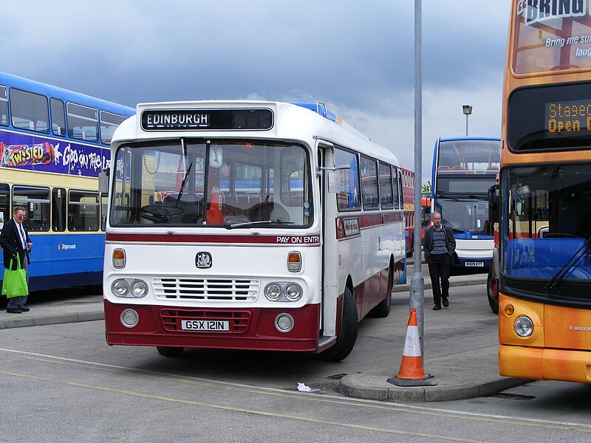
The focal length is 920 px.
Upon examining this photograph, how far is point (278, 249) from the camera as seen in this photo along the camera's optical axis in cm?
1023

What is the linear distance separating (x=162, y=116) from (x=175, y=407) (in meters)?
3.48

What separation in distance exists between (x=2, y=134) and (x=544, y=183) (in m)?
12.1

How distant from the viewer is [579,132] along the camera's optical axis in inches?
345

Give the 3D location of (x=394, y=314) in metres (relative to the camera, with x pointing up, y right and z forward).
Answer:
(-1.89, 2.01, 18.77)

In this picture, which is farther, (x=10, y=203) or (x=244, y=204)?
(x=10, y=203)

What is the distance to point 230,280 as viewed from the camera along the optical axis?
406 inches

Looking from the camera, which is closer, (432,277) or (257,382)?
(257,382)

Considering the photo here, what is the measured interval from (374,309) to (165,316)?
808cm

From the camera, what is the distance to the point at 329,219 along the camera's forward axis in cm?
1103

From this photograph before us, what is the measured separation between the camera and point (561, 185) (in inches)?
349

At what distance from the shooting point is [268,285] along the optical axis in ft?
33.6

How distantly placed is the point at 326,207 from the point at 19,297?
8.53 meters

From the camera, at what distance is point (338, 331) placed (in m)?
11.3

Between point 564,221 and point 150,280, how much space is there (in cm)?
460

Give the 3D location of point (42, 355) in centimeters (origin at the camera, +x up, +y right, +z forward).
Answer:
(-180, -339, 1237)

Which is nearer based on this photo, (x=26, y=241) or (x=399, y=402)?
(x=399, y=402)

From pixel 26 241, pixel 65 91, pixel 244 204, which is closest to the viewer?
pixel 244 204

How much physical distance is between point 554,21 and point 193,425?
5264mm

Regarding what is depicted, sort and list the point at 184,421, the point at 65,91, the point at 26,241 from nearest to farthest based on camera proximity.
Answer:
1. the point at 184,421
2. the point at 26,241
3. the point at 65,91

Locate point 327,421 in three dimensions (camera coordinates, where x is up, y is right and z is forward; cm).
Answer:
(-181, 29, 833)

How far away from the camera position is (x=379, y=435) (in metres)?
7.73

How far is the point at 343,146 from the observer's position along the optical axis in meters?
12.3
